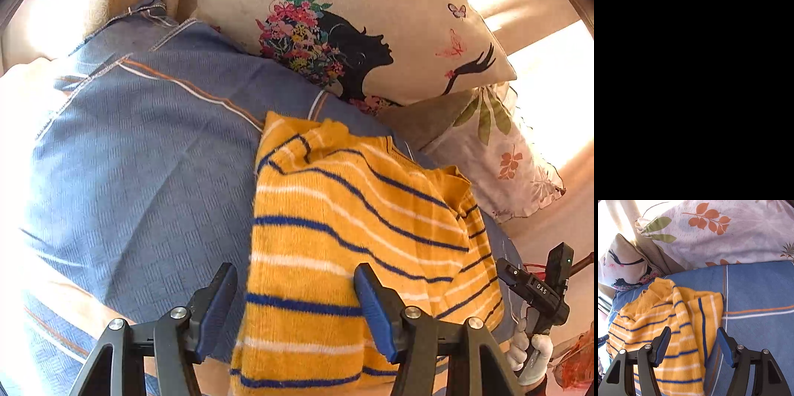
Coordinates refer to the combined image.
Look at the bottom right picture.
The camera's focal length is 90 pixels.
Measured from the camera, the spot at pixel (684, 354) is 11.3 cm away.
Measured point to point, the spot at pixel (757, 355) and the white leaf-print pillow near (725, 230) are 21.2 cm apart.
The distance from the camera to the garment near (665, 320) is 18.4 cm.
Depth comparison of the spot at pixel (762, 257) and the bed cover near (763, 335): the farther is the spot at pixel (762, 257).
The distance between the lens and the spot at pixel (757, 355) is 6.0 cm.
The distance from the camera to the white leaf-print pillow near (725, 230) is 14.7 cm.
